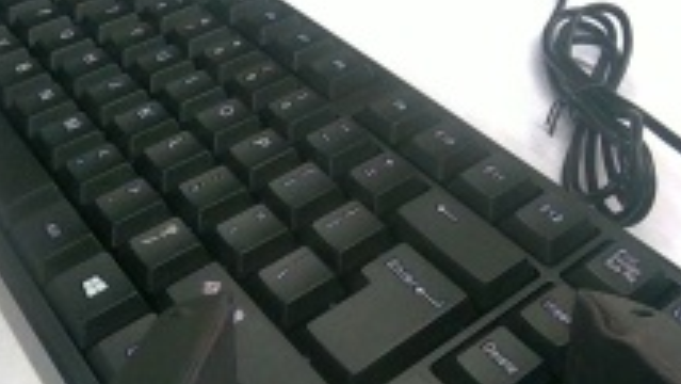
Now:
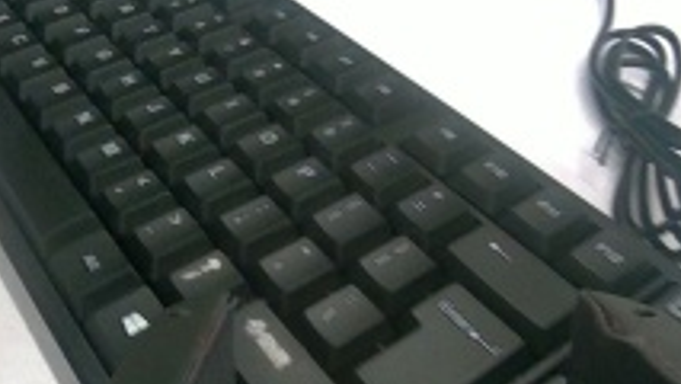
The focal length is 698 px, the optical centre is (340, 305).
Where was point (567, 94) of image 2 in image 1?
[520, 70]
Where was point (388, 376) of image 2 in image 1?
[337, 330]
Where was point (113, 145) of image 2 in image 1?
[75, 120]
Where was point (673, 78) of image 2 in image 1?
[621, 53]
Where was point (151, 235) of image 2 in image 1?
[111, 203]
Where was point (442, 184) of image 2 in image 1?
[394, 152]
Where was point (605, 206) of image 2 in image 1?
[554, 174]
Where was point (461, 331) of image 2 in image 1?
[408, 287]
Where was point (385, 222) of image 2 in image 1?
[337, 187]
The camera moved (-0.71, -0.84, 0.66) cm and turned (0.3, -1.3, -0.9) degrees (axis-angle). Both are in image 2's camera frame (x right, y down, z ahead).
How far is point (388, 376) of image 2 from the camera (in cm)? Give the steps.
Match in image 1: (337, 330)
Lens distortion: small
With the camera's turn undone = (337, 330) rotated by (-0.3, 1.3, 0.9) degrees = (352, 334)
Disparity in y = 334 − 376 = -42 px
Pixels from centre = 334 − 305 = 29 px
Depth = (focal length × move down − pixels from centre × move ahead) / disparity = (698 × (-0.84) − 29 × 0.66) / (-42) = (-586.32 − 19.14) / (-42) = -605.46 / (-42) = 14.4 cm
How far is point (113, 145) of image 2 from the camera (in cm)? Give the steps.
Match in image 1: (75, 120)
Lens distortion: small
With the camera's turn undone = (75, 120) rotated by (-0.3, 1.3, 0.9) degrees = (96, 121)
Disparity in y = 121 − 145 = -24 px
Pixels from centre = 121 − 305 = -184 px
Depth = (focal length × move down − pixels from centre × move ahead) / disparity = (698 × (-0.84) − (-184) × 0.66) / (-24) = (-586.32 − (-121.44)) / (-24) = -464.88 / (-24) = 19.4 cm
